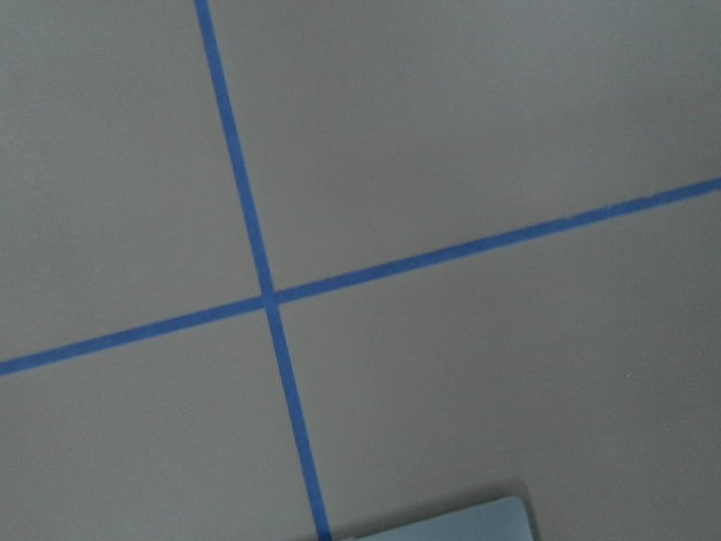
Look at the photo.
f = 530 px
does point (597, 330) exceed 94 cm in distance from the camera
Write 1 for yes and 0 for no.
0

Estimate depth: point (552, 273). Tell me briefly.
Maybe 40.4 cm.

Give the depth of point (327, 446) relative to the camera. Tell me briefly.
Depth: 39.5 cm.

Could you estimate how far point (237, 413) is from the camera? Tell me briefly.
39.5 cm.

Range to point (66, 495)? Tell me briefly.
Estimated at 39.0 cm.

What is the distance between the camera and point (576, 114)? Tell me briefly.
41.0 cm or so.

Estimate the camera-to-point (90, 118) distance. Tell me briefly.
Around 40.2 cm.

